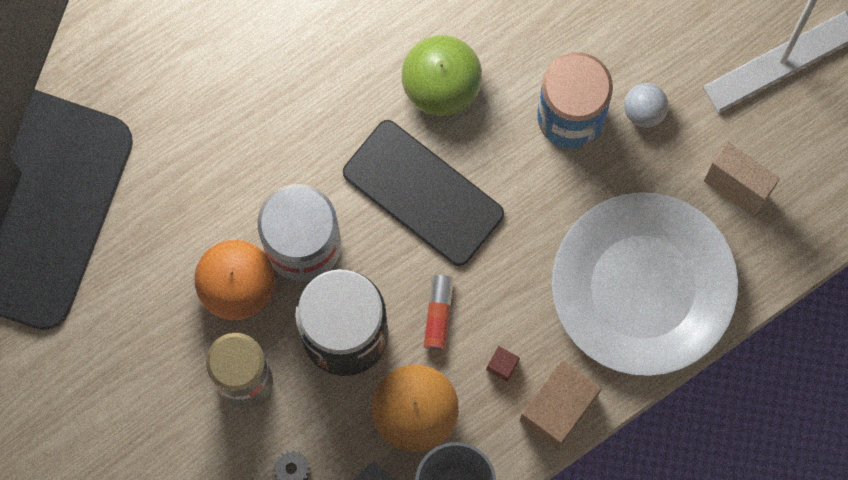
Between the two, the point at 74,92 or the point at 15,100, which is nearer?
the point at 15,100

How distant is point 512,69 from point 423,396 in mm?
351

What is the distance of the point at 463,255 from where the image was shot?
8.158ft

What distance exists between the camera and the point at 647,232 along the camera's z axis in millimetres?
2493

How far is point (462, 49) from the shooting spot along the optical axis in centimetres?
246.9

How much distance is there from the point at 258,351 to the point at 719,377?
101.1 cm

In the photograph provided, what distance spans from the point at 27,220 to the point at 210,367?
10.94 inches

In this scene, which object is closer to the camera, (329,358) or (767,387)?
(329,358)

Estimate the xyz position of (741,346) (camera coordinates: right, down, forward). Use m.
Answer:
(0.395, 0.132, 3.217)

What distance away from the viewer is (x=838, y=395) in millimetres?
3205

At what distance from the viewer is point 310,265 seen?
7.915ft

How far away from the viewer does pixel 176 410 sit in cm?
246.8

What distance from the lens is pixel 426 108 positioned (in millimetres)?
2477

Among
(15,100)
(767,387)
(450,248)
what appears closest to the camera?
(15,100)

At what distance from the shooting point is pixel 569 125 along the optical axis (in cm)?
241.8

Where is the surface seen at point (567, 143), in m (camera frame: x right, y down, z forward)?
(0.138, -0.093, 2.489)

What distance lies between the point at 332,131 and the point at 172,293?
0.221 meters
